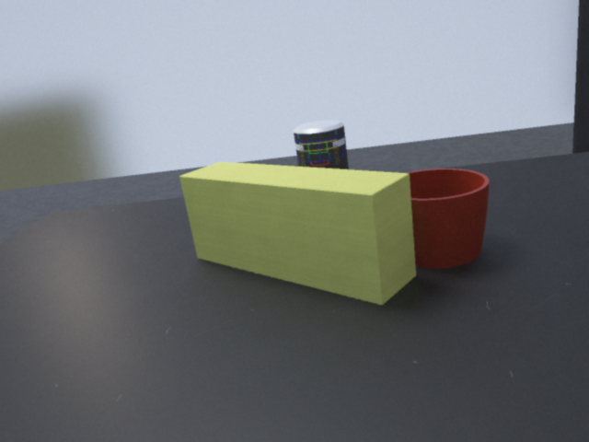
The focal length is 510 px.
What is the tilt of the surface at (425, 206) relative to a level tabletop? ~88 deg
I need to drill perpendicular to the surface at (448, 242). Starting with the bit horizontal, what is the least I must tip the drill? ~8 deg
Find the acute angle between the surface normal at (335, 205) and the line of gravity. ~90 deg
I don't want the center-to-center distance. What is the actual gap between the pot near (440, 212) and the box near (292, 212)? ~1.0 centimetres
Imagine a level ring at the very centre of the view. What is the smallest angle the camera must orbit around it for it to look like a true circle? ~71 deg
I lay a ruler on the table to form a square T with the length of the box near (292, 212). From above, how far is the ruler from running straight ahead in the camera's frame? ~40 deg
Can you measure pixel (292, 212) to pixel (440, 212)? ~13.7 centimetres
